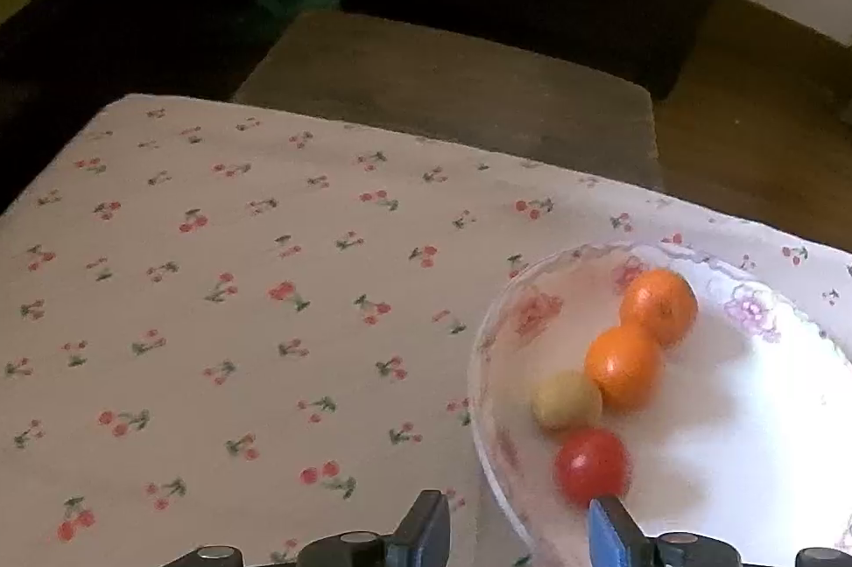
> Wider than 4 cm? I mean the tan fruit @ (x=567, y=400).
no
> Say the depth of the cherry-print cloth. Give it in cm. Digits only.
24.7
